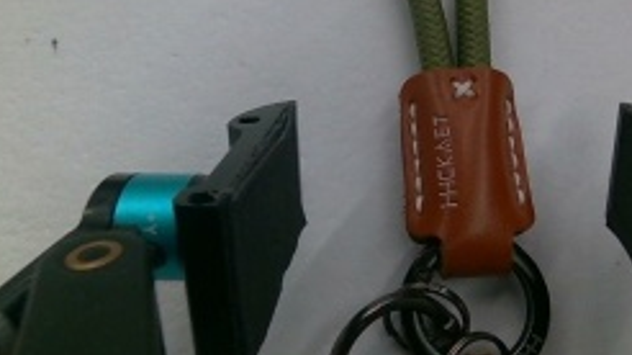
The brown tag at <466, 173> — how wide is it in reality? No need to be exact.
2 centimetres.
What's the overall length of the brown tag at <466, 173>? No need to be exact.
4 centimetres.
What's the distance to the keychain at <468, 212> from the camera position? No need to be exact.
10 centimetres.
